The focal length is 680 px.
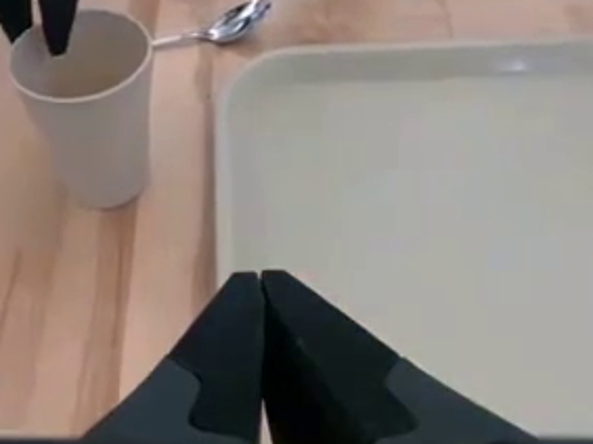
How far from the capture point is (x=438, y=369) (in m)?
0.36

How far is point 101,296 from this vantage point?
379mm

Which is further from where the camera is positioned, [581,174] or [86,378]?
[581,174]

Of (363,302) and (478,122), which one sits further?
(478,122)

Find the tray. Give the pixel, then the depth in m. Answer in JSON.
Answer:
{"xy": [564, 220], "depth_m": 0.428}

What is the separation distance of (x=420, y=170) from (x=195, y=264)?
157mm

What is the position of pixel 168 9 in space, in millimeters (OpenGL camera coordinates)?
(-107, 177, -549)

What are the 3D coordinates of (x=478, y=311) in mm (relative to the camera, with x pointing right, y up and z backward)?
(95, -47, -387)

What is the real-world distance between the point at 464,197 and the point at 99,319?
0.23 meters

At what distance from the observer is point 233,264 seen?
0.38 meters

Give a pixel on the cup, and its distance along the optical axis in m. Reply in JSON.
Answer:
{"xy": [82, 105], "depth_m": 0.334}

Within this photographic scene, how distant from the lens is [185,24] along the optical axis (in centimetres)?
53.8

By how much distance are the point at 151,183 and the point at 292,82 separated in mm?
133

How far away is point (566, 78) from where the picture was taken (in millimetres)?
509

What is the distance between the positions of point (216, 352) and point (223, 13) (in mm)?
509

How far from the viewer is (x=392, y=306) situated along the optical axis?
38.6 cm

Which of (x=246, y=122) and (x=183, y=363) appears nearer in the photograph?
(x=183, y=363)

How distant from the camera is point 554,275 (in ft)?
1.32

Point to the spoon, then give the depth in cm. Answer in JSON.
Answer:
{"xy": [225, 26], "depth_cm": 52.9}

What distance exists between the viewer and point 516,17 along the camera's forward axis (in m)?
0.56
